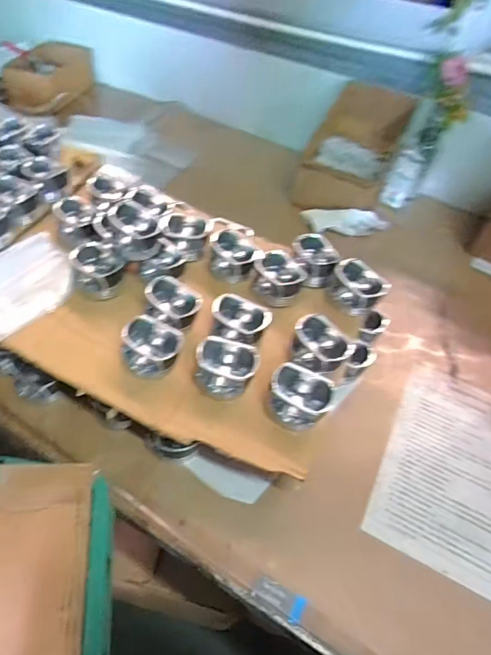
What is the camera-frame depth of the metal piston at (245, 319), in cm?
60.9
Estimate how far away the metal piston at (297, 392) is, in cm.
53.3
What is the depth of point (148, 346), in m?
0.553
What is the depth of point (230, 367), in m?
0.540
